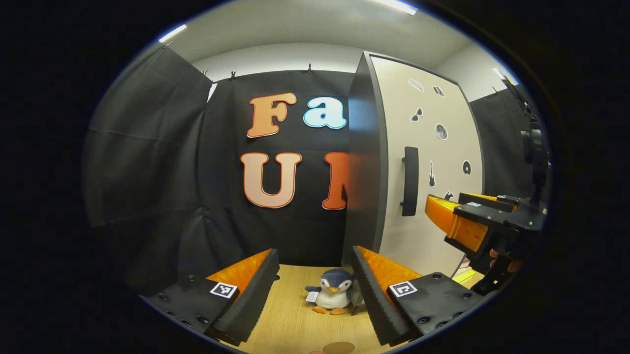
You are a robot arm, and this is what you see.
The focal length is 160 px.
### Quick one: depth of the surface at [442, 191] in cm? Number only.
28.6

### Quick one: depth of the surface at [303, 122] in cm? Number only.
78.0

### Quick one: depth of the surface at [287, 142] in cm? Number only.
77.0

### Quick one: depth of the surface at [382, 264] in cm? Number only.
10.1

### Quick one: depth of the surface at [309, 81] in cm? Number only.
80.4

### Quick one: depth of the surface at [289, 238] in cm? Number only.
75.2

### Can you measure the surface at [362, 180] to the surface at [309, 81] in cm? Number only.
79.9

